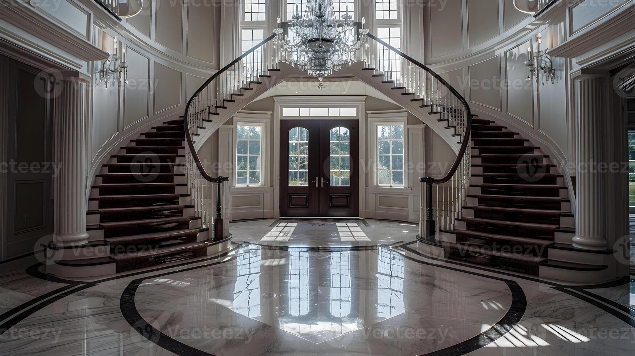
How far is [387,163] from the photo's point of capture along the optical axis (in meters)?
8.10

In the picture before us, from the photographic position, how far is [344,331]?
7.52 feet

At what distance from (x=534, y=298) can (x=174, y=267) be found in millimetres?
3609

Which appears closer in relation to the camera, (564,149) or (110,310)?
(110,310)

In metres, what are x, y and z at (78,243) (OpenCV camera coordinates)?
(-2.58, 0.70, 3.66)

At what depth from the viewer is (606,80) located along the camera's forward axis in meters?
3.49

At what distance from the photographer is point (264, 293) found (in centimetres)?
302

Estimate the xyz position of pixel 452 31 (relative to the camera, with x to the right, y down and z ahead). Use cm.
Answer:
(296, -320, 741)

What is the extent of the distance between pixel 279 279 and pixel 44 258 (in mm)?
3117

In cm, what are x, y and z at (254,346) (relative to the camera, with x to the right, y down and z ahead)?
(-39, 103, 208)

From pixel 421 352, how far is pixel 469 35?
273 inches

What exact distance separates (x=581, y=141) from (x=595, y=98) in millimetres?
452

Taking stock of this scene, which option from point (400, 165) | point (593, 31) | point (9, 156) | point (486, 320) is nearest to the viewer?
point (486, 320)

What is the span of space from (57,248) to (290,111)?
18.9 ft

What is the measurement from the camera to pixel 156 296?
294cm

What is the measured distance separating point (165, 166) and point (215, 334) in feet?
12.1

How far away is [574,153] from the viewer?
151 inches

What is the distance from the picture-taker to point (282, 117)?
328 inches

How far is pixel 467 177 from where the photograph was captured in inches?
184

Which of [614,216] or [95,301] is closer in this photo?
[95,301]

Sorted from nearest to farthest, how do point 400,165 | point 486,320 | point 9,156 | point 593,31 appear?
point 486,320
point 593,31
point 9,156
point 400,165

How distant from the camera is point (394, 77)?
7.12 metres
